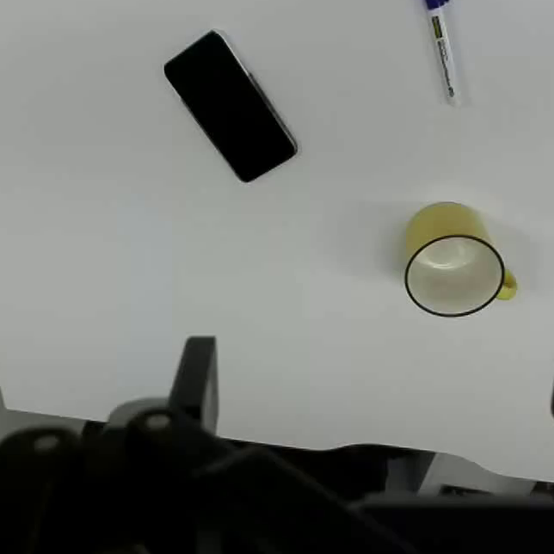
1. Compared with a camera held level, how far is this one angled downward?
56°.
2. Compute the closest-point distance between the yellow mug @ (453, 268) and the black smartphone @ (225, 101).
13.8 cm.
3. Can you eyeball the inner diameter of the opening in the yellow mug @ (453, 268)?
9.7 cm.
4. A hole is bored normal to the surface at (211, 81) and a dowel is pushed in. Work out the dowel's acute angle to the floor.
89°.
